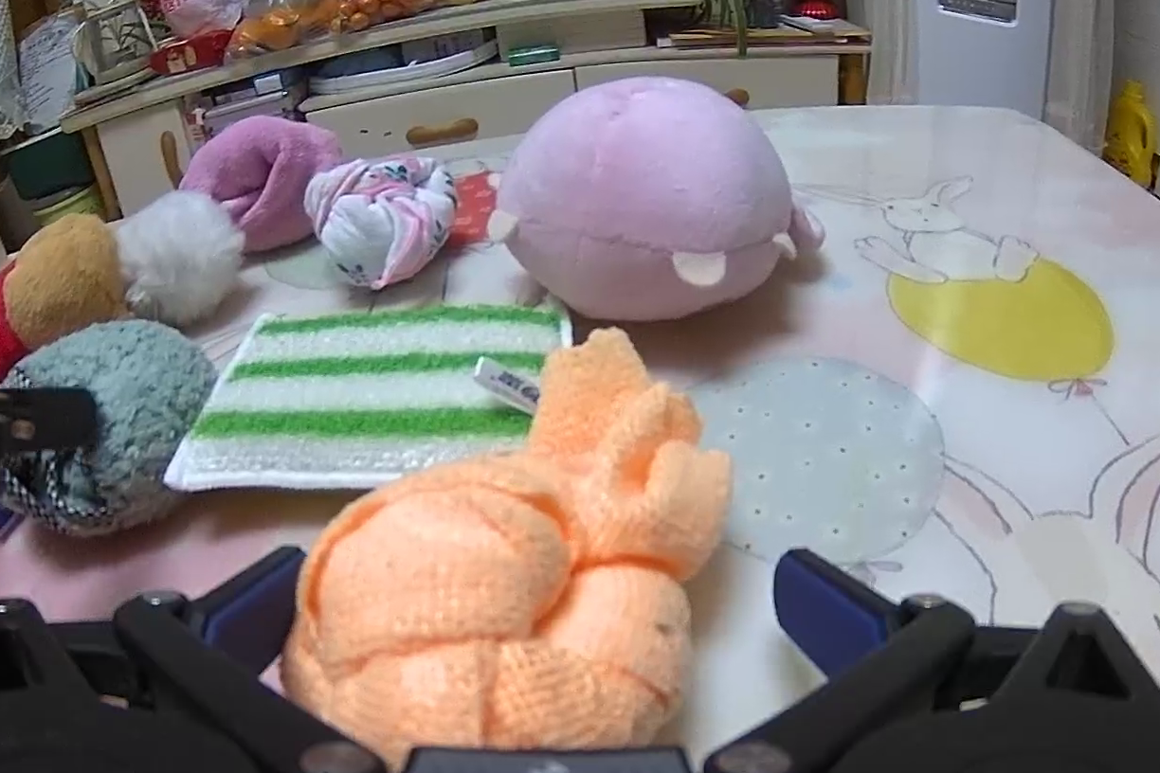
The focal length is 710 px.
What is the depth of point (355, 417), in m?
0.206
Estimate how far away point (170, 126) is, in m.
1.206
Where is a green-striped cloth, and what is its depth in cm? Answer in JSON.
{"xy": [360, 398], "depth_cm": 21.4}
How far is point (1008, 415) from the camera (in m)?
0.198
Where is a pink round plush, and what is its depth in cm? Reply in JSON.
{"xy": [644, 197], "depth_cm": 21.3}
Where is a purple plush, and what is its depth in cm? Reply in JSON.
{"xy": [255, 168], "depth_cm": 33.3}
